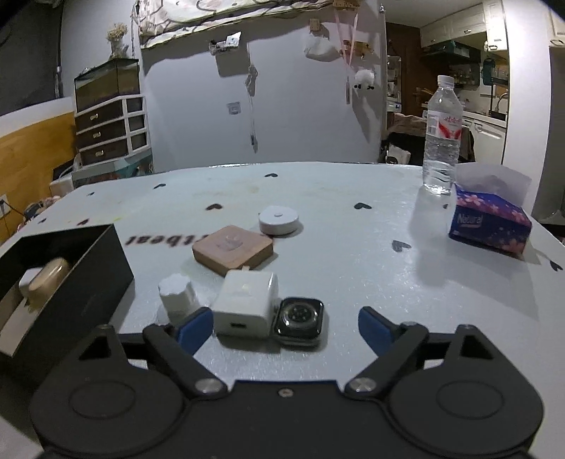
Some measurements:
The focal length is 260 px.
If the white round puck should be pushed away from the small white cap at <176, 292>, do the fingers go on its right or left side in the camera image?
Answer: left
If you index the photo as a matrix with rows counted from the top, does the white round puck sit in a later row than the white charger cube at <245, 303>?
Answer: no
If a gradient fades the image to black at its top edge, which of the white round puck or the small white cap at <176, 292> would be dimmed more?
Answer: the white round puck
